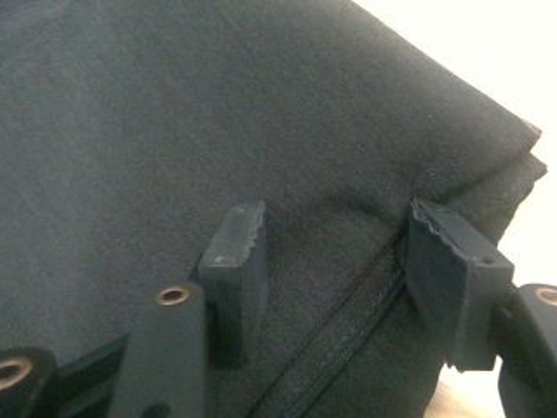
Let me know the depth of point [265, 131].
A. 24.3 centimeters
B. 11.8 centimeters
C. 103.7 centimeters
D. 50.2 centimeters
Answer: B
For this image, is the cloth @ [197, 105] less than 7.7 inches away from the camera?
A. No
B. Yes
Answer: B
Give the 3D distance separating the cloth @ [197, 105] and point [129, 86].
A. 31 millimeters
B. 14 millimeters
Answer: A
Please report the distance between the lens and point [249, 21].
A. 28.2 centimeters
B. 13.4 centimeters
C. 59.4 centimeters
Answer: B
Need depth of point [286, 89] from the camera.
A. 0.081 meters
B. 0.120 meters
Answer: B
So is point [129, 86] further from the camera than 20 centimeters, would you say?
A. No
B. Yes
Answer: A
